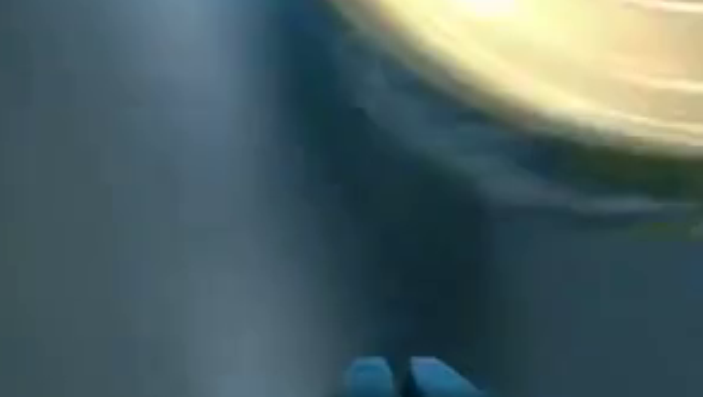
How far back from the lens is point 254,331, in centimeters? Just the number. 22.1
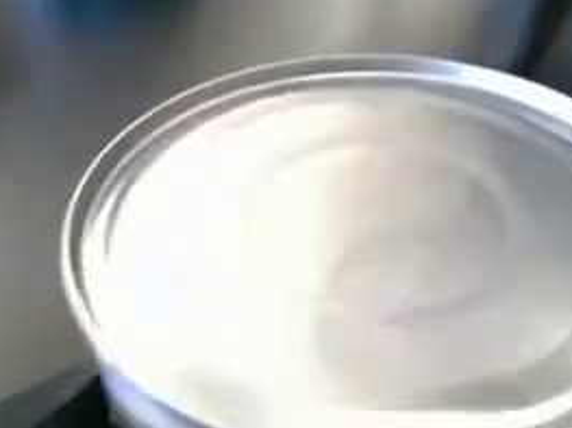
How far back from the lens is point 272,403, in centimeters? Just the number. 7.3
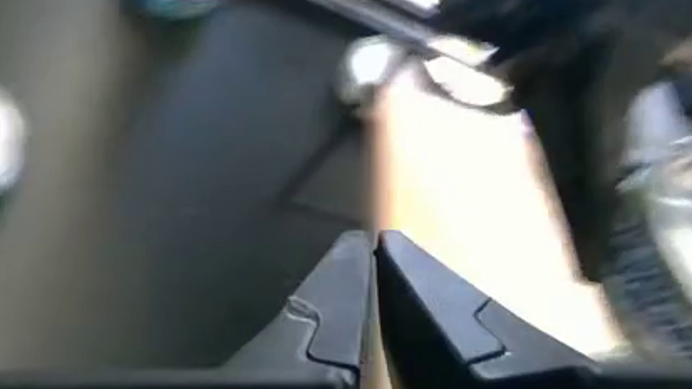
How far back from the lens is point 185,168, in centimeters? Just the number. 39.0
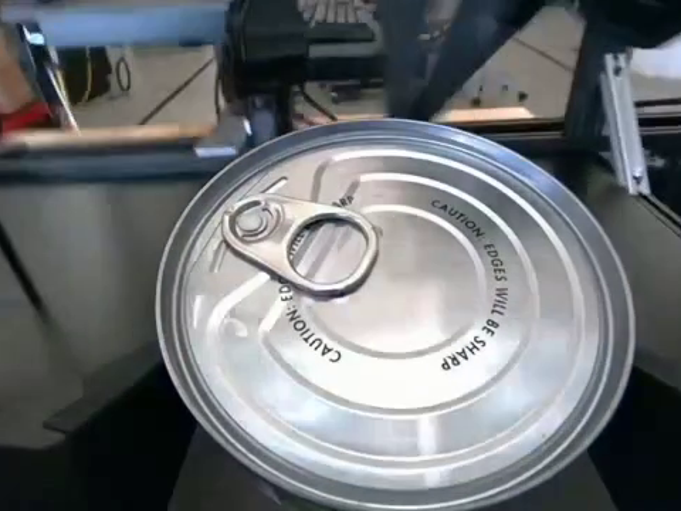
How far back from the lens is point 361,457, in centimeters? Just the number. 7.5
